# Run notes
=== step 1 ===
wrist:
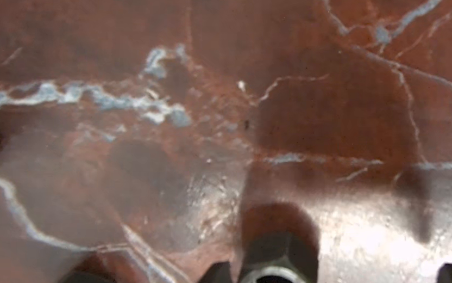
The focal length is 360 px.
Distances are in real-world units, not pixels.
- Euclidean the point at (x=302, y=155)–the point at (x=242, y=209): 2.3 cm
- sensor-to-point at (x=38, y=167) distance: 12.1 cm
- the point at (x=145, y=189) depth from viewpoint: 11.5 cm
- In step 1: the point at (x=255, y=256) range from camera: 10.5 cm
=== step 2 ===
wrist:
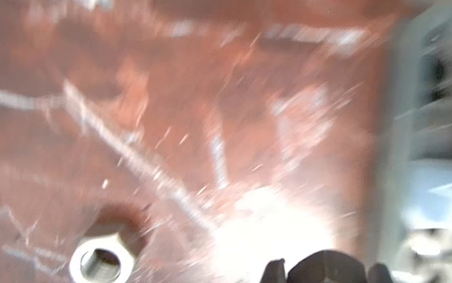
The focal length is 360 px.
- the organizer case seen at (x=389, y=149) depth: 16.5 cm
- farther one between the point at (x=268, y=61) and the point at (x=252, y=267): the point at (x=252, y=267)
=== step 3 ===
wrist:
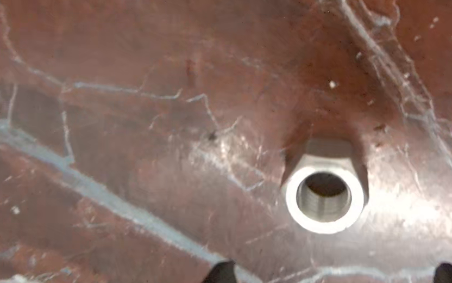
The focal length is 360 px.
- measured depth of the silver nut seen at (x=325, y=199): 11.9 cm
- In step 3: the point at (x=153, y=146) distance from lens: 13.1 cm
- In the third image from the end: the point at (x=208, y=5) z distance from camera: 9.0 cm
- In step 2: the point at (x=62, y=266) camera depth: 20.0 cm
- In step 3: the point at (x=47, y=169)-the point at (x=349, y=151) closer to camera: the point at (x=349, y=151)
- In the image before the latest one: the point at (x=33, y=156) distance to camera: 18.6 cm
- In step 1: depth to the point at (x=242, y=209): 11.0 cm
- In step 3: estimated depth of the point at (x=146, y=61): 11.8 cm
